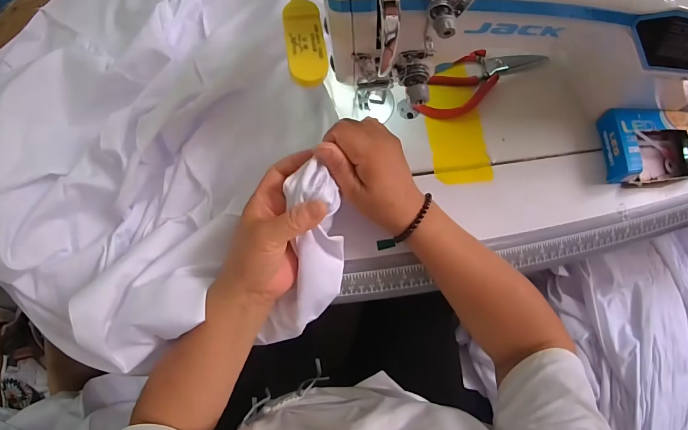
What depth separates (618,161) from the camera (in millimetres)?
365

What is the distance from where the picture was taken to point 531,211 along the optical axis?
38.3 cm

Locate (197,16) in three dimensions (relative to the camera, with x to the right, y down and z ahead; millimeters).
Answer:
(-194, -265, 459)

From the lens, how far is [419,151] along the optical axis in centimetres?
41.0

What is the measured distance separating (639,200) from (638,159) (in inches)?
2.45

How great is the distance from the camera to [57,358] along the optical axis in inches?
21.55

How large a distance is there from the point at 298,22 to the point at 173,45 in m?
0.29

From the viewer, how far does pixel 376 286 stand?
15.50 inches

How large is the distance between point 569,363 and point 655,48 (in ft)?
0.89

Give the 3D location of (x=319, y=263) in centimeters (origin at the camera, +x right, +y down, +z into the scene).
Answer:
(-2.0, 4.0, 32.9)

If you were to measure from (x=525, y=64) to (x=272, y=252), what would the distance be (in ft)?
1.19

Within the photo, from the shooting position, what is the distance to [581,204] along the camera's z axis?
38.3 cm

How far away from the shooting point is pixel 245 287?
1.004 ft

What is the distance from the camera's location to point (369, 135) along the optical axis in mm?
317

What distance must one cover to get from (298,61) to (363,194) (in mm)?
121

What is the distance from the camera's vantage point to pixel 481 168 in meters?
0.40

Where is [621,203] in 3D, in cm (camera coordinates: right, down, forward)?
(32.6, -0.4, 38.3)
